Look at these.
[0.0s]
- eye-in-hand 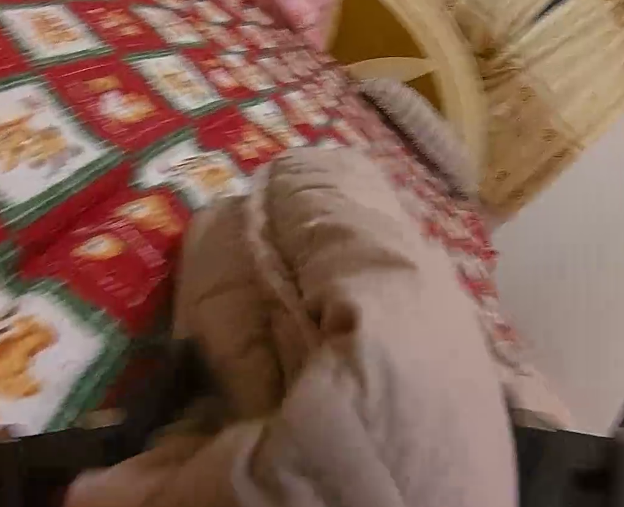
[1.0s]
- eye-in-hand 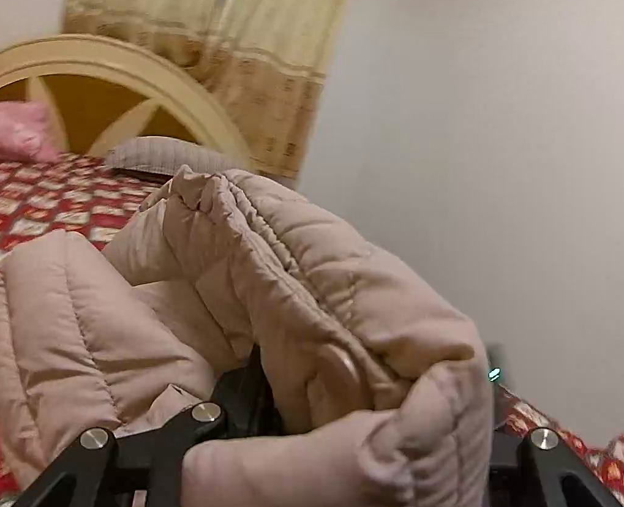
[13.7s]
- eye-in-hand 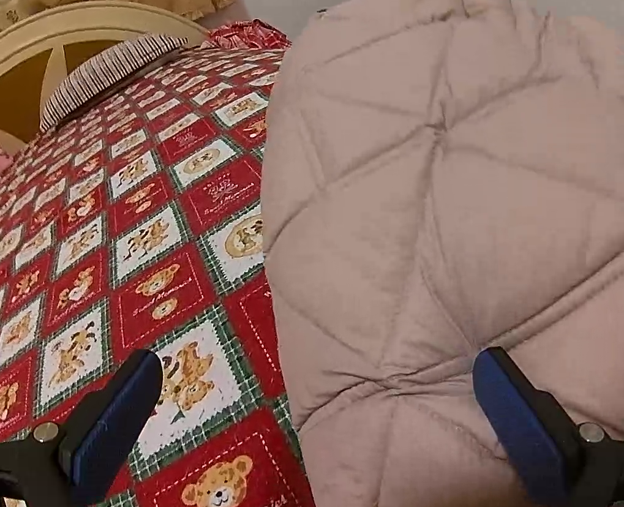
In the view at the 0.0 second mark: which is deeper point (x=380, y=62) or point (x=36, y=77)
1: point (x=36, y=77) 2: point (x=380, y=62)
2
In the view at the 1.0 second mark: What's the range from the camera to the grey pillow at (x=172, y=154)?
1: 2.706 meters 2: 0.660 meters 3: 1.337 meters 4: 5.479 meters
3
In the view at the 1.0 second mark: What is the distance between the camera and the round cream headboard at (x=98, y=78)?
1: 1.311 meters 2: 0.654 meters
1
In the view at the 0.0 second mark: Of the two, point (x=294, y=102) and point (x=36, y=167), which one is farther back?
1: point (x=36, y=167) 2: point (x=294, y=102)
2
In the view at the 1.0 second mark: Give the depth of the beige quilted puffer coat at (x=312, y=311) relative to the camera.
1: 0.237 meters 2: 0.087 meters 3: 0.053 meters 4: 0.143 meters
2
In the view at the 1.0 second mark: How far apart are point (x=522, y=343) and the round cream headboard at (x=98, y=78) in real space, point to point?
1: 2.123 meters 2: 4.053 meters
1
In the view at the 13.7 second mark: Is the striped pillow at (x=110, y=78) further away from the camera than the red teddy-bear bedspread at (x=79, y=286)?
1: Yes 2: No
1
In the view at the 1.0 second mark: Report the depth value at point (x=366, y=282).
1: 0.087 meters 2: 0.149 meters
1
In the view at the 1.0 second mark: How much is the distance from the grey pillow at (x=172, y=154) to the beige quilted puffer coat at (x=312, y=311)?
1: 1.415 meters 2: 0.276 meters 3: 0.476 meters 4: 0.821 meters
1
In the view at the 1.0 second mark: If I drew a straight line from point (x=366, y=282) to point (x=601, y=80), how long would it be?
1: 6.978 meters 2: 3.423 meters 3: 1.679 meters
3
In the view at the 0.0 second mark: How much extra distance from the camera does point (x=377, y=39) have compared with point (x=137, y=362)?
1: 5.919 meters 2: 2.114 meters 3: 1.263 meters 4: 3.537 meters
3
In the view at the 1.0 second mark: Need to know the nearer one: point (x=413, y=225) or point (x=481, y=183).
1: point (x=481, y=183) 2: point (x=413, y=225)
1
